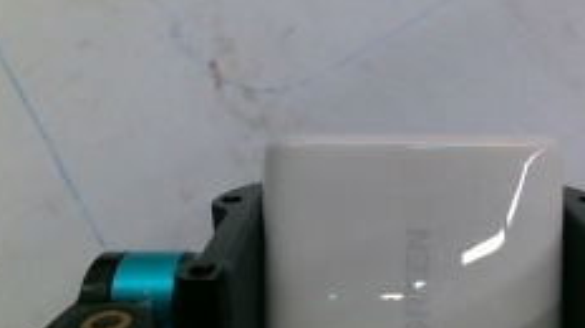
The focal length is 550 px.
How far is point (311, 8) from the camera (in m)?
0.178
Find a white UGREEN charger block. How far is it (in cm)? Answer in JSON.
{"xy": [412, 220], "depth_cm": 9.2}
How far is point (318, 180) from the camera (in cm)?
9.4
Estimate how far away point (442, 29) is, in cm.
17.5
